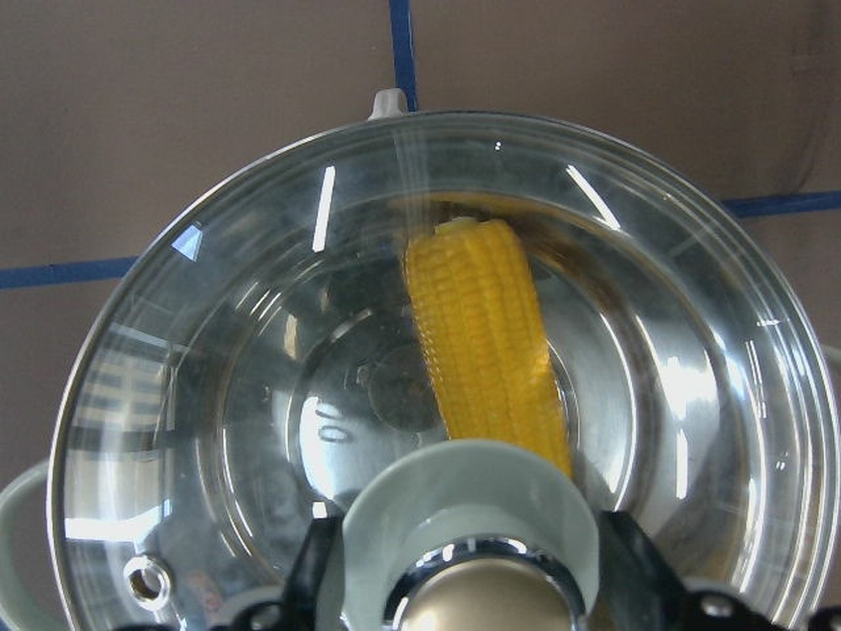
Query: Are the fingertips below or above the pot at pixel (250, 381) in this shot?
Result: below
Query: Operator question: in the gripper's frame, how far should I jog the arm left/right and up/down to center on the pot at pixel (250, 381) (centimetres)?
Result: left 8.1 centimetres, up 2.5 centimetres
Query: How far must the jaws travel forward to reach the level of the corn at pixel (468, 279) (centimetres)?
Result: 6.6 centimetres
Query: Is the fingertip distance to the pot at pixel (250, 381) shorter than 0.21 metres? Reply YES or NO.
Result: YES
